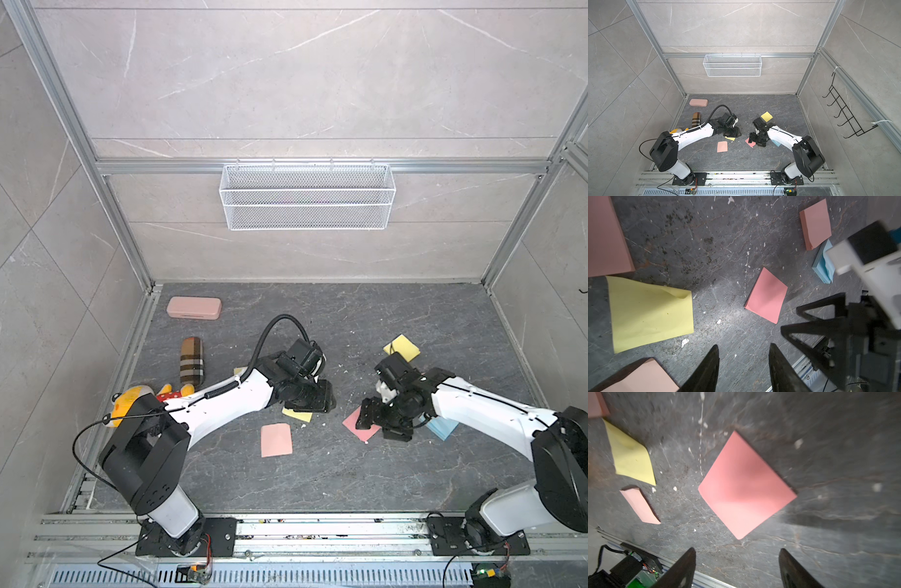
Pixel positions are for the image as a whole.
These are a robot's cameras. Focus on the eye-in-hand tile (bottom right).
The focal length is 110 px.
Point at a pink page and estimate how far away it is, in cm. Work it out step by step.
Position in the image: (745, 486)
Opposite edges: (714, 462), (768, 517)
Size in pixels = √((768 − 714)² + (517 − 462)²) = 77 px
True size ≈ 8.0 cm
Distance = focal length × true size ÷ size in pixels = 110 × 8.0 ÷ 77 = 11.4 cm
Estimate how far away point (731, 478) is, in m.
0.116
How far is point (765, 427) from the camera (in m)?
0.086
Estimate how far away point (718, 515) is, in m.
0.149
